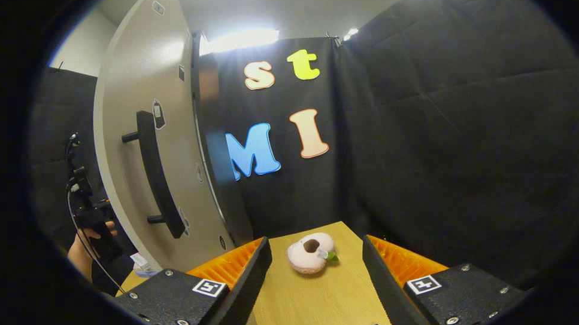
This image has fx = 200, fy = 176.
(1) Give the depth of the point at (339,172) relative to the camera.
Solution: approx. 1056 millimetres
(2) Which has more distance from the camera: the point at (391,259) or the point at (331,276)?
Solution: the point at (331,276)
(3) Which one is more distant from the lens: the point at (340,103) or the point at (456,151)?
Solution: the point at (340,103)
